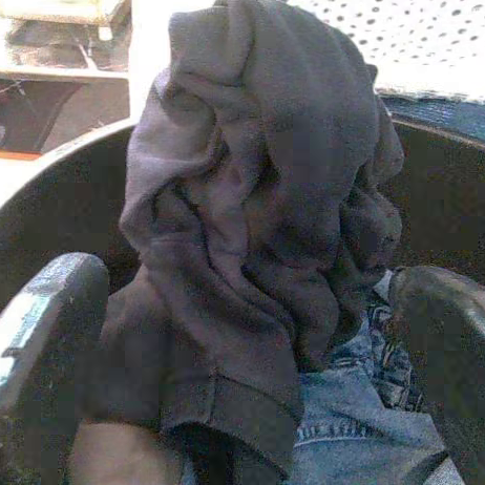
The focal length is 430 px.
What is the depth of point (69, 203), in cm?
24.6
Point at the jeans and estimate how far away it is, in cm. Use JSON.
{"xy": [363, 431], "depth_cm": 26.6}
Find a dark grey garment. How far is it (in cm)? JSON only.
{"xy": [261, 227], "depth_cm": 22.5}
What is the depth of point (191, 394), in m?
0.223
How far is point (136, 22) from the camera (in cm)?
27.8
